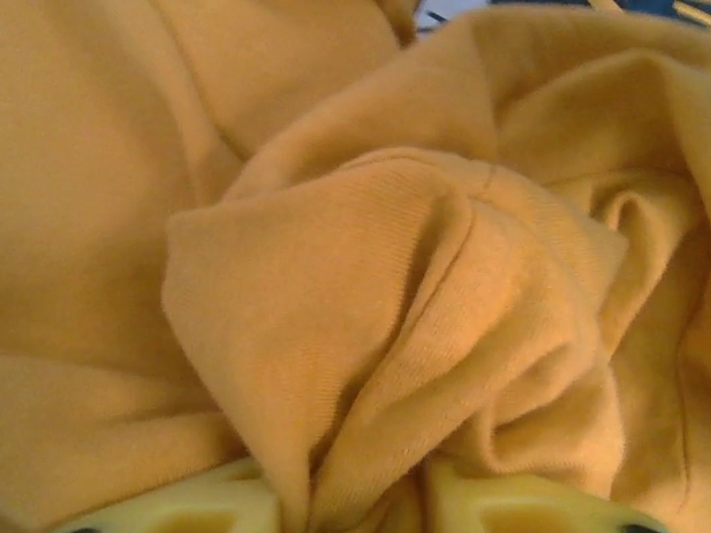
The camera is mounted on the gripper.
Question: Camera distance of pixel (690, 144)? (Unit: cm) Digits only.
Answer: 9.6

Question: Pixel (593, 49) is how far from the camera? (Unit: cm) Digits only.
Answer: 10.1

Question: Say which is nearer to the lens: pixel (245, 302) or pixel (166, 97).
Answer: pixel (245, 302)

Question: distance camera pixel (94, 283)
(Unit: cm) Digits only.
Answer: 9.1

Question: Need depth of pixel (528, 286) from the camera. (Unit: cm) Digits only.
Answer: 7.0

